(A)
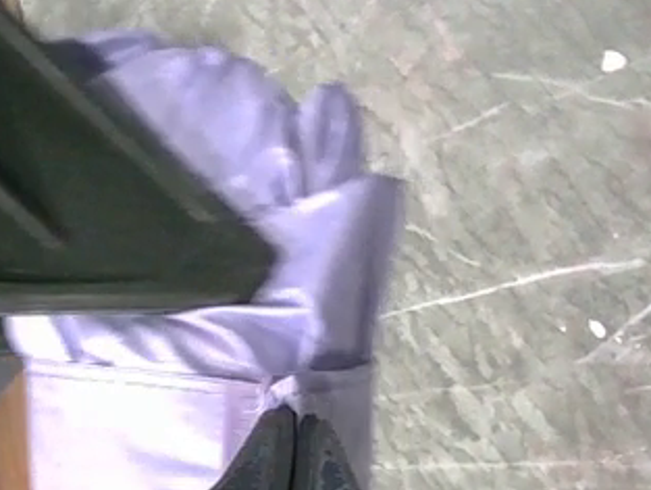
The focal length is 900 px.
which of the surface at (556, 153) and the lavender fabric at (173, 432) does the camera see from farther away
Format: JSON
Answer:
{"result": "surface at (556, 153)"}
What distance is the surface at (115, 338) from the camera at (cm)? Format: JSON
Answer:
{"result_cm": 16.4}
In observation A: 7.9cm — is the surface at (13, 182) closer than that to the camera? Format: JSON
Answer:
{"result": false}
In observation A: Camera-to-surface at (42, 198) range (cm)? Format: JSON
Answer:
{"result_cm": 15.9}
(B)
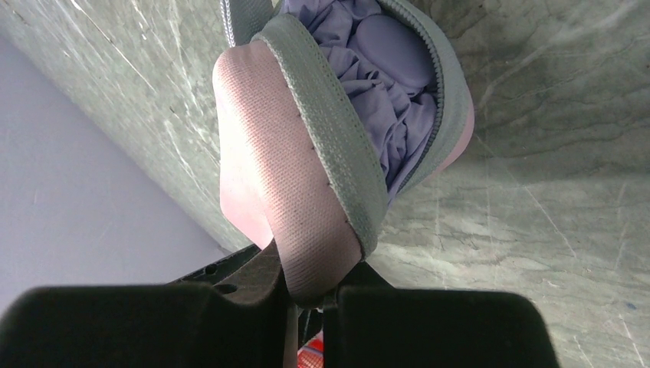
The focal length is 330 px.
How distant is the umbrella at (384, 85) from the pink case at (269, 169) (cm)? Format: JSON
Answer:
{"result_cm": 3.6}
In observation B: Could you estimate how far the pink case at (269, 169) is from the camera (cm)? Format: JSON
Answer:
{"result_cm": 7.7}
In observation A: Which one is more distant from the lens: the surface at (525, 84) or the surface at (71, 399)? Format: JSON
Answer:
{"result": "surface at (525, 84)"}
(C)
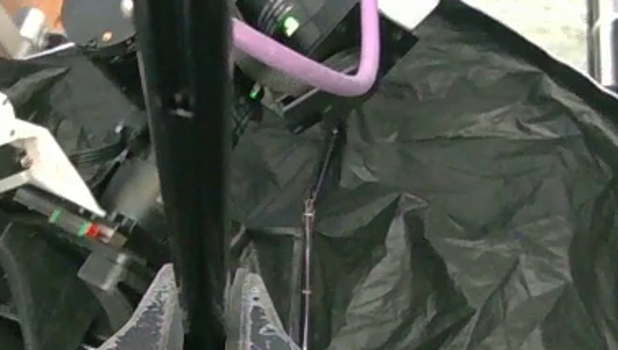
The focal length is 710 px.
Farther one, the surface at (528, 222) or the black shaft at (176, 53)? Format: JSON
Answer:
{"result": "surface at (528, 222)"}
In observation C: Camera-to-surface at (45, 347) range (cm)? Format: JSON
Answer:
{"result_cm": 38.5}
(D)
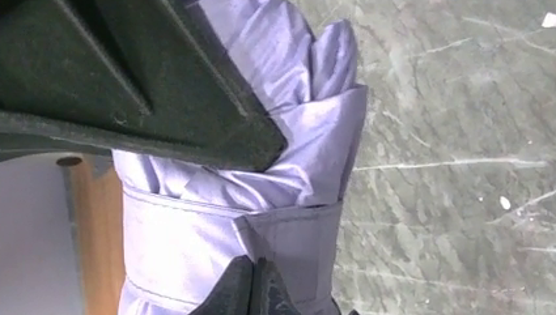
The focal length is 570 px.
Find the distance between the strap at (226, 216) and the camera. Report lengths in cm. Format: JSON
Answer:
{"result_cm": 15.6}
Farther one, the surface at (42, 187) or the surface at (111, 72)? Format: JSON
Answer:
{"result": "surface at (42, 187)"}
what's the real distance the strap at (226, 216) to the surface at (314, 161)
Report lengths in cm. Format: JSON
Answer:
{"result_cm": 2.9}
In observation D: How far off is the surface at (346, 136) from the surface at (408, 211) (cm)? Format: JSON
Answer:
{"result_cm": 23.4}
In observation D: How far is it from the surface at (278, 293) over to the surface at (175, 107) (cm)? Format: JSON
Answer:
{"result_cm": 6.5}
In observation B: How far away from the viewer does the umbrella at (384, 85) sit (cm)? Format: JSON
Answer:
{"result_cm": 8.5}
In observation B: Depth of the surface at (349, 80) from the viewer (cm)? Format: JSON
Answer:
{"result_cm": 8.3}
